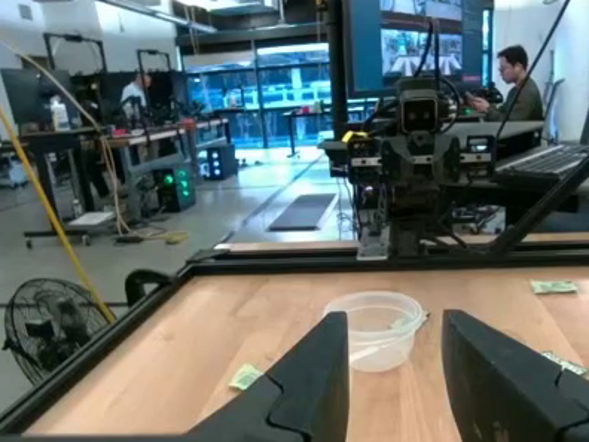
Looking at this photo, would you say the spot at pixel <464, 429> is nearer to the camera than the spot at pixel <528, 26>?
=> Yes.
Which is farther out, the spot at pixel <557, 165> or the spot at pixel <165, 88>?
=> The spot at pixel <165, 88>.
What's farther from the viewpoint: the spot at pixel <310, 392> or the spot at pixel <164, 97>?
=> The spot at pixel <164, 97>.
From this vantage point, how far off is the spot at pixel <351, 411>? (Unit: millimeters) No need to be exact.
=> 422 mm.
